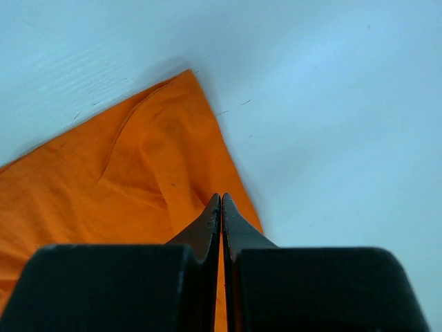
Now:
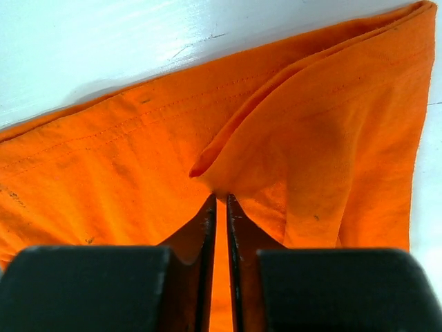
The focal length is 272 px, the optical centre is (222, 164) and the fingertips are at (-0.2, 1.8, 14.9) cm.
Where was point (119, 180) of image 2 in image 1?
[55, 198]
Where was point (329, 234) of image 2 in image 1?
[184, 192]
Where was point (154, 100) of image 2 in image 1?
[67, 144]
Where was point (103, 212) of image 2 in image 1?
[48, 225]
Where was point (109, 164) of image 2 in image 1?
[46, 188]
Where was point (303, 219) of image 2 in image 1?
[166, 188]
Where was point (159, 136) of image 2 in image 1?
[75, 164]
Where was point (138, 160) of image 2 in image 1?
[65, 182]
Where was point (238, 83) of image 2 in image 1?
[112, 125]
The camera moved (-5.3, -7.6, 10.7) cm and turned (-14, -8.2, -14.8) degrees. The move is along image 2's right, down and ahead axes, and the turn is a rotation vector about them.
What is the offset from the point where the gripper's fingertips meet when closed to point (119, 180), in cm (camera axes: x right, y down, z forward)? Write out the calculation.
Match in image 1: (55, 198)
Lens distortion: small
Corrected for the turn = (55, 198) rotated by (14, 8.2, 14.8) degrees = (107, 95)
Shift in y = 95 − 180 = -85 px
Pixels from centre = 95 − 164 = -69 px
Depth = (focal length × move down − pixels from centre × move ahead) / shift = (272 × (-7.6) − (-69) × 10.7) / (-85) = (-2067.2 − (-738.3)) / (-85) = -1328.9 / (-85) = 15.6 cm
Right of the camera = (x − centre x) × depth / focal length = (119 − 222) × 15.6 / 272 = -5.9 cm
Down from the camera = (y − centre y) × depth / focal length = (180 − 164) × 15.6 / 272 = 0.9 cm
Offset = (right, down, depth) − fingertips = (-5.9, 0.9, 15.6) − (-0.2, 1.8, 14.9) = (-5.7, -0.9, 0.7) cm
Between the fingers? no
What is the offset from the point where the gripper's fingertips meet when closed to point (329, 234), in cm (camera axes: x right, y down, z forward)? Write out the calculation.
Match in image 1: (184, 192)
Lens distortion: small
Corrected for the turn = (184, 192) rotated by (14, 8.2, 14.8) degrees = (226, 120)
Shift in y = 120 − 234 = -114 px
Pixels from centre = 120 − 164 = -44 px
Depth = (focal length × move down − pixels from centre × move ahead) / shift = (272 × (-7.6) − (-44) × 10.7) / (-114) = (-2067.2 − (-470.8)) / (-114) = -1596.4 / (-114) = 14.0 cm
Right of the camera = (x − centre x) × depth / focal length = (329 − 222) × 14.0 / 272 = 5.5 cm
Down from the camera = (y − centre y) × depth / focal length = (234 − 164) × 14.0 / 272 = 3.6 cm
Offset = (right, down, depth) − fingertips = (5.5, 3.6, 14.0) − (-0.2, 1.8, 14.9) = (5.7, 1.8, -0.9) cm
Between the fingers? no
